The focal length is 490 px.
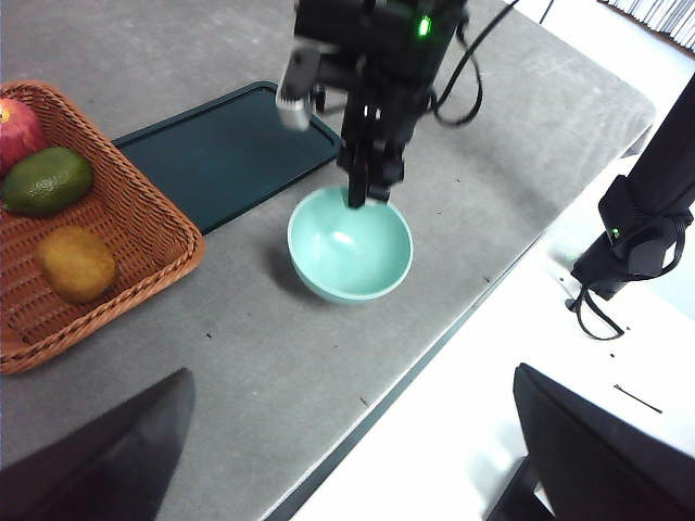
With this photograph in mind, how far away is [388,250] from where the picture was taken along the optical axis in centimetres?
52.2

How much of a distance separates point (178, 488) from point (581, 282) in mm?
493

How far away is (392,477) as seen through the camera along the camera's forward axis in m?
0.428

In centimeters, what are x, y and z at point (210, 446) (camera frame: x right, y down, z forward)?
(-12.1, 15.4, 41.2)

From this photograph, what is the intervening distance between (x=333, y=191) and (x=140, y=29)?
17.10 inches

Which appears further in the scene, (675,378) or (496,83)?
(496,83)

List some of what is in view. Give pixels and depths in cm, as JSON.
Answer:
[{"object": "wicker basket", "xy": [163, 233], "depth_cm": 46.9}, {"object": "bowl", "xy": [350, 245], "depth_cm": 53.0}, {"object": "tray", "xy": [217, 152], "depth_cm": 60.3}, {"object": "green fruit", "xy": [45, 180], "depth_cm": 45.8}, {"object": "orange-brown fruit", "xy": [75, 264], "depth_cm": 41.9}]

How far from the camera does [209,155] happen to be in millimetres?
596

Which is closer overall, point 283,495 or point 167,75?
point 283,495

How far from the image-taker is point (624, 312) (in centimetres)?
59.9

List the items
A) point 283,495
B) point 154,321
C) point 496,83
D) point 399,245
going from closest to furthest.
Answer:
point 283,495
point 154,321
point 399,245
point 496,83

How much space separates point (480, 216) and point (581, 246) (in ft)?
0.456

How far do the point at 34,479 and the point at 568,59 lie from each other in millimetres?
1072

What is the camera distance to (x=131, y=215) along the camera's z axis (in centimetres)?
48.7

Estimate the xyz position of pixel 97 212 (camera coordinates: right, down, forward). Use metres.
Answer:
(-0.262, -0.050, 0.504)

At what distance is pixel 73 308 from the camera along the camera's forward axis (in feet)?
1.459

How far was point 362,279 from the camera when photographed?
1.672 ft

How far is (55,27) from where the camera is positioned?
67.1cm
